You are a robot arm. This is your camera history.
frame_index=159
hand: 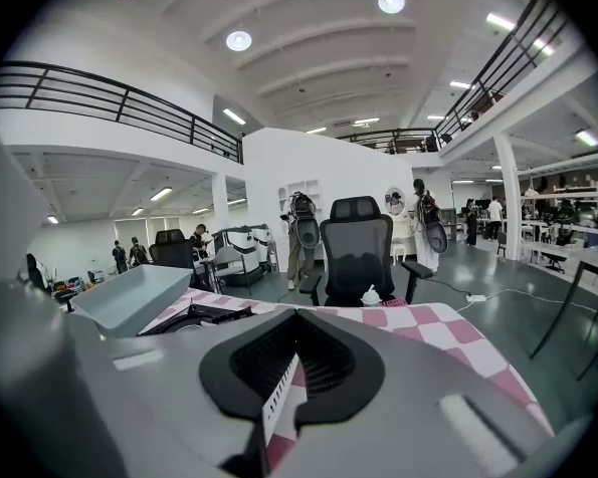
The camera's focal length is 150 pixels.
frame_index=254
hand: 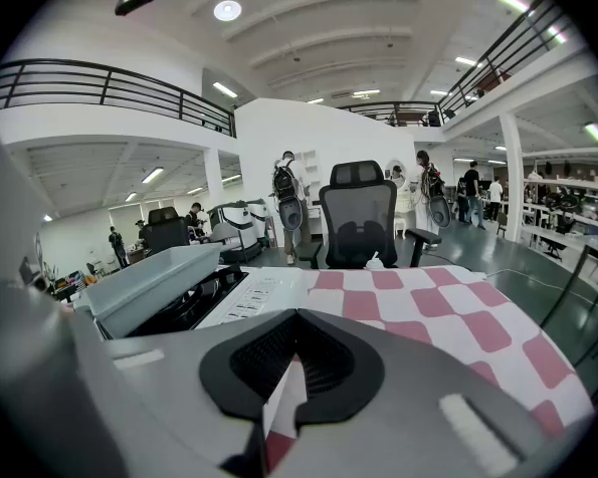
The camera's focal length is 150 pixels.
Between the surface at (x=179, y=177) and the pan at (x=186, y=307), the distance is 6.1 m.
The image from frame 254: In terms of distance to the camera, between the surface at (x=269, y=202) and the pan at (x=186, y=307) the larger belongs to the surface at (x=269, y=202).
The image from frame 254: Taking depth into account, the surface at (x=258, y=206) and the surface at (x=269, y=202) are 0.3 m apart.
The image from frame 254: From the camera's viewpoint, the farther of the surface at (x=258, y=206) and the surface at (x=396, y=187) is the surface at (x=258, y=206).
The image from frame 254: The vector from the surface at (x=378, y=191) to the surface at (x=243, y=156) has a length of 3.6 m.
